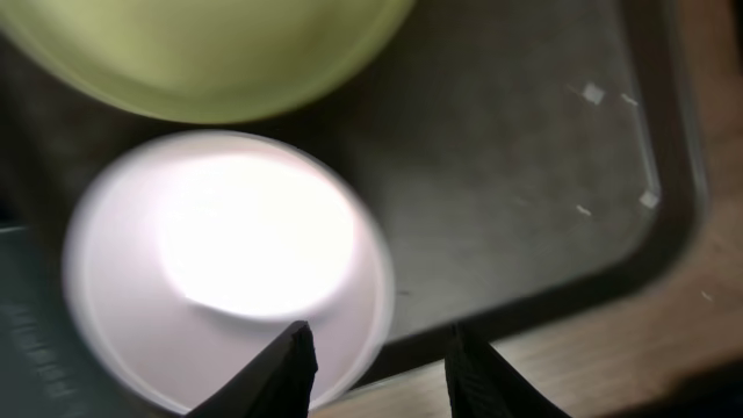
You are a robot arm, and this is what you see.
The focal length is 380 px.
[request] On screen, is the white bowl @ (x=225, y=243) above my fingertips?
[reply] Yes
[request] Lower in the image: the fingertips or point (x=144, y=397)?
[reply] Point (x=144, y=397)
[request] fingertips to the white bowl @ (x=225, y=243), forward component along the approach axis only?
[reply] Approx. 8.8 cm
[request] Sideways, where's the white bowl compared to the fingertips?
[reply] Left 7.3 cm
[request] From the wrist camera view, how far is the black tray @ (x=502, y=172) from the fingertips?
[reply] Approx. 12.1 cm
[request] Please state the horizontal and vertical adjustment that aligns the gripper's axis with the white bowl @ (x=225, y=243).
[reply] Left 7.3 cm / down 2.4 cm
